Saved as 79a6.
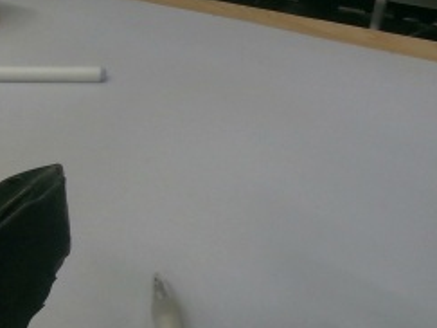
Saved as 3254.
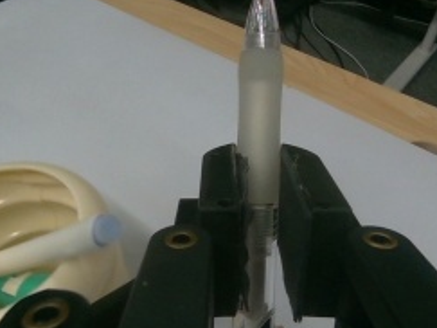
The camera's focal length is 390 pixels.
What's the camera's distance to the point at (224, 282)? 80 mm from the camera.
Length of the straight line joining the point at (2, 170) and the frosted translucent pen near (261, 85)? Straight line: 172 mm.
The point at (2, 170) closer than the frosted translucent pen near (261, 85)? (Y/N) N.
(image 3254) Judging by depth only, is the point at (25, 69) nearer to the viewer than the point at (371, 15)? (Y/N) Y.
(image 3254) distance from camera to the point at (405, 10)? Its depth is about 1808 mm.
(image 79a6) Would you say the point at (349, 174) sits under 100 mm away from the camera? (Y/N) N.
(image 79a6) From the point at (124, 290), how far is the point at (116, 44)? Straight line: 287 mm.
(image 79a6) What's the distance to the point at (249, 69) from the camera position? It's about 352 mm away.
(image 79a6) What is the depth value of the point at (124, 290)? Roughly 188 mm.
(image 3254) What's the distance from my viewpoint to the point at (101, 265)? Depth: 180 mm.
